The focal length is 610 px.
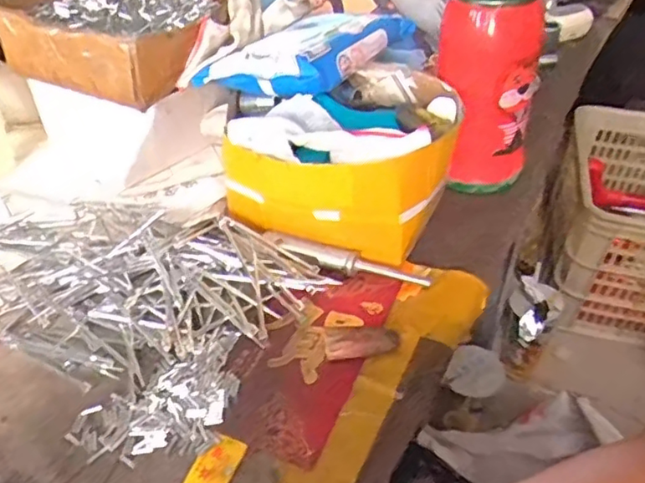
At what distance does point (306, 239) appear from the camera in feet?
1.553

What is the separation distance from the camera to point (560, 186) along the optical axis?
1.185m

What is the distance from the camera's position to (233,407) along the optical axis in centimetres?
38.1

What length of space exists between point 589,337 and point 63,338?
3.281ft

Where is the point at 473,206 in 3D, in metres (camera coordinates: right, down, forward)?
(0.136, -0.031, 0.545)

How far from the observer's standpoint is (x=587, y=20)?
29.55 inches

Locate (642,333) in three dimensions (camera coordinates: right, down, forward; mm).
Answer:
(589, 169, 1121)

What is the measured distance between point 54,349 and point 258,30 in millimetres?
314

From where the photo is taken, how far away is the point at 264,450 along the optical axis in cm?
35.7

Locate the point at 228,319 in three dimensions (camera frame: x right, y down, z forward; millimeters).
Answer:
(-66, 55, 429)

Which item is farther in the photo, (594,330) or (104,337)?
(594,330)

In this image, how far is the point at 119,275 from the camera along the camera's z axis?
456 millimetres

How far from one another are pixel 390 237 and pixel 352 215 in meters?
0.034

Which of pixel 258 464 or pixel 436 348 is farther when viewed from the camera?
pixel 436 348

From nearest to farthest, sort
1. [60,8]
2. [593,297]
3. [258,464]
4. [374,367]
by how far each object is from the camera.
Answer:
1. [258,464]
2. [374,367]
3. [60,8]
4. [593,297]

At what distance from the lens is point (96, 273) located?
45.4cm

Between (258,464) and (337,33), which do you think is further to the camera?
(337,33)

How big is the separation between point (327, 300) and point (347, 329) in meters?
0.041

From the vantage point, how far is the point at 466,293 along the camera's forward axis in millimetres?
444

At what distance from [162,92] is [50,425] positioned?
0.262 meters

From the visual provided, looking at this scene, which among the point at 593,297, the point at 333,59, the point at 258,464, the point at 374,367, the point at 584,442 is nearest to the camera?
the point at 258,464

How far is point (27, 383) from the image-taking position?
40.3cm

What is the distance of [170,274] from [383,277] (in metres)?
0.160
